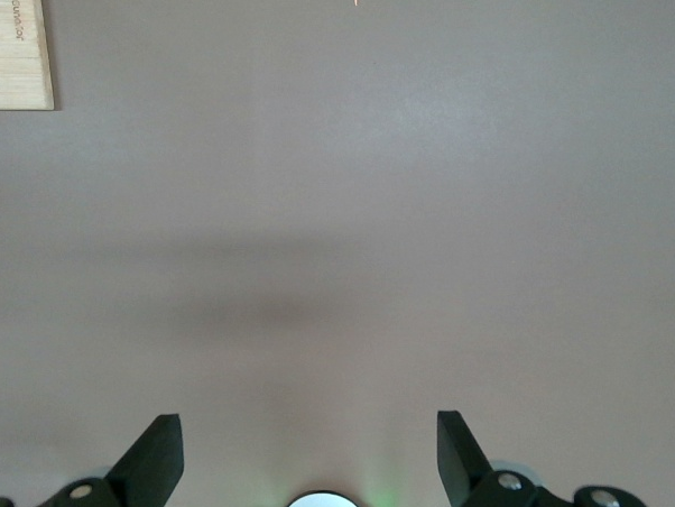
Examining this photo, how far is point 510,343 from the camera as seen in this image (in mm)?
649

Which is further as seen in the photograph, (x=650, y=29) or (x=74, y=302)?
(x=74, y=302)

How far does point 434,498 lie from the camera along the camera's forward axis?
71.0 centimetres

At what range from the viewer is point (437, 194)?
0.607 meters

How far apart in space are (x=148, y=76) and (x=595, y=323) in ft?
2.388

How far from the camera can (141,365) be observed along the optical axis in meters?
0.676

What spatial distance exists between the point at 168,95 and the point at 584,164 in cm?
57.6

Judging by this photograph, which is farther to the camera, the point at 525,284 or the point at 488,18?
the point at 525,284

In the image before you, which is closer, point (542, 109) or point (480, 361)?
point (542, 109)

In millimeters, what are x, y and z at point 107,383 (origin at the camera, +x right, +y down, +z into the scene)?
(-367, 207, 684)

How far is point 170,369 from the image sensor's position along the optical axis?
0.675 m

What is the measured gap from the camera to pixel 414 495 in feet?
2.327

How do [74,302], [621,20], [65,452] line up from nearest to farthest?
[621,20] → [74,302] → [65,452]

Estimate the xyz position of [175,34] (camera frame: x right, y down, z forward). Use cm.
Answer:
(-21.4, -28.9, 57.5)

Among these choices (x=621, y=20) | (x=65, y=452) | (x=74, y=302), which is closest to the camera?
(x=621, y=20)

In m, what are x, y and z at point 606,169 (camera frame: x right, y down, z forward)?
(0.370, -0.115, 0.593)

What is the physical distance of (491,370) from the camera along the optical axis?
659mm

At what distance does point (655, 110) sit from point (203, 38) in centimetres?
60.8

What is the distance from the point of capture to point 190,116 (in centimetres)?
59.6

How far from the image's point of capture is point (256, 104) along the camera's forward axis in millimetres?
590

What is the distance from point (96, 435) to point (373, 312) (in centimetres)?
50.2

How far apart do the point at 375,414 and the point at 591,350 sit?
0.344 m

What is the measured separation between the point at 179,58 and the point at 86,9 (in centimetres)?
13.3
